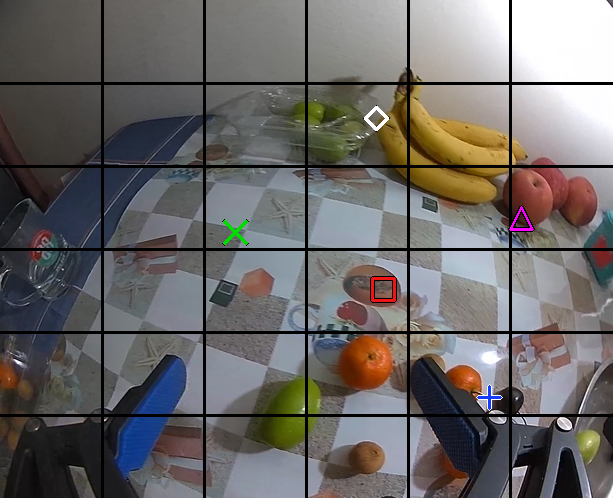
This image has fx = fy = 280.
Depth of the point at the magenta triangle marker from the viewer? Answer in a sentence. The depth of the point at the magenta triangle marker is 280 millimeters.
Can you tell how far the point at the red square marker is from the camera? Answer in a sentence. From where the picture was taken, the point at the red square marker is about 242 millimeters away.
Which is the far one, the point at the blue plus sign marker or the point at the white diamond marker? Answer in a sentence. Of the point at the blue plus sign marker and the point at the white diamond marker, the one sitting further away is the point at the white diamond marker.
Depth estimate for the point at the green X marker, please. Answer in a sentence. The depth at the point at the green X marker is 283 millimeters.
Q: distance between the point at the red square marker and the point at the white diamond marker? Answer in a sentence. The point at the red square marker and the point at the white diamond marker are 218 millimeters apart.
